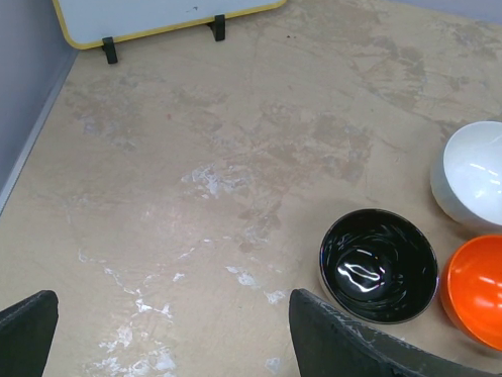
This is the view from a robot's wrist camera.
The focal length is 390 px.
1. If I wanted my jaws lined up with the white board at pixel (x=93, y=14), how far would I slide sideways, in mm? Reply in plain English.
The lateral offset of the white board from the gripper fingertips is 110 mm to the left.
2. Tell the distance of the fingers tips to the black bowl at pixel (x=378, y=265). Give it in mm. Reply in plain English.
The separation between the fingertips and the black bowl at pixel (x=378, y=265) measures 327 mm.
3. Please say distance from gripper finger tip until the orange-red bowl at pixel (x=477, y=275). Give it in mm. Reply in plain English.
The gap between the jaw tips and the orange-red bowl at pixel (x=477, y=275) is about 390 mm.
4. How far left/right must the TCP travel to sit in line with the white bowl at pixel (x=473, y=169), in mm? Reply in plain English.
The left/right gap between the gripper fingers and the white bowl at pixel (x=473, y=169) measures 321 mm to the right.
